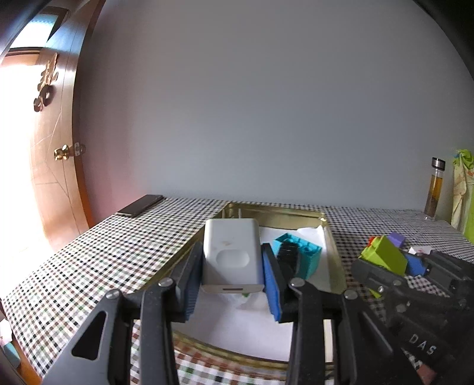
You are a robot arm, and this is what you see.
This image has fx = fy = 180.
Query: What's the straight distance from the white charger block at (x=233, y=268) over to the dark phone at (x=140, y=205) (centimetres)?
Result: 46cm
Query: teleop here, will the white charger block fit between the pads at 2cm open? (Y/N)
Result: N
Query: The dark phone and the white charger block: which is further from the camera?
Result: The dark phone
